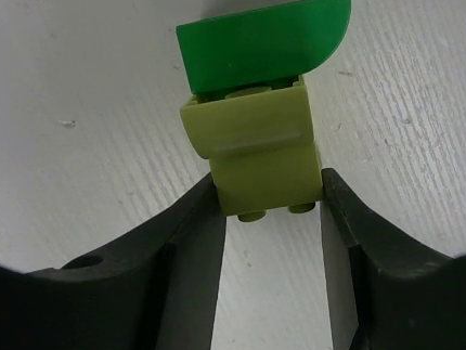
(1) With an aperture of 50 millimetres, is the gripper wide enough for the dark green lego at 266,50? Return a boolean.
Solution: true
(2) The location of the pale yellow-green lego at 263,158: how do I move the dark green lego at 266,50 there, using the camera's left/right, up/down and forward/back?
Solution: 1 millimetre left / 30 millimetres down / 6 millimetres forward
